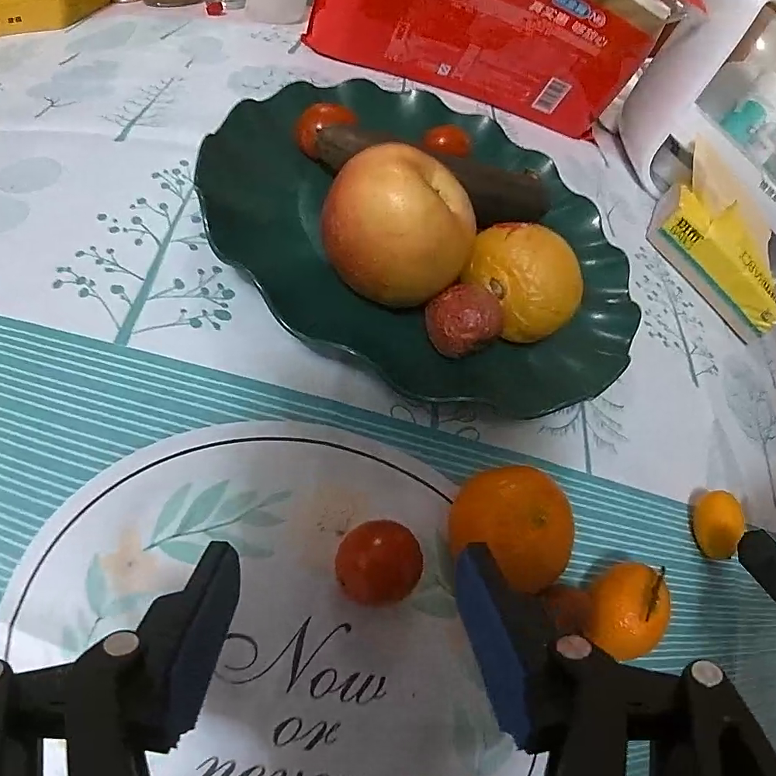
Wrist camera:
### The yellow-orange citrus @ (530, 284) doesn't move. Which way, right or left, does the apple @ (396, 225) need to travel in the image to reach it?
Right.

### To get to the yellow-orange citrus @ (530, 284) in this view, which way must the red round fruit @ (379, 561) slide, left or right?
Right.

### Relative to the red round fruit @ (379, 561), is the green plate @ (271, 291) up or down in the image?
Up.

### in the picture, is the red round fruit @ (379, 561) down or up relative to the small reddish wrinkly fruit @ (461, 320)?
Down.

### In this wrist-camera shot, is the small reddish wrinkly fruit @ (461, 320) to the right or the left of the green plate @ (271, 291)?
Right.

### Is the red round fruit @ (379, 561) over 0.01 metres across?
Yes.

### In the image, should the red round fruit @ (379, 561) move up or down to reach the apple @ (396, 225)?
Up.

